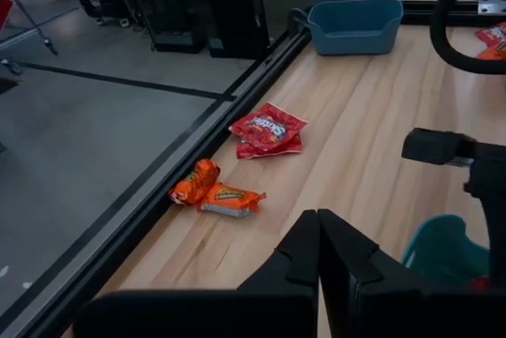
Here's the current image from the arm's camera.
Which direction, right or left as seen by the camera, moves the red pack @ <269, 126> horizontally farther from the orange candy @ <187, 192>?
right
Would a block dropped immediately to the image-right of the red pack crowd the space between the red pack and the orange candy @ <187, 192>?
no
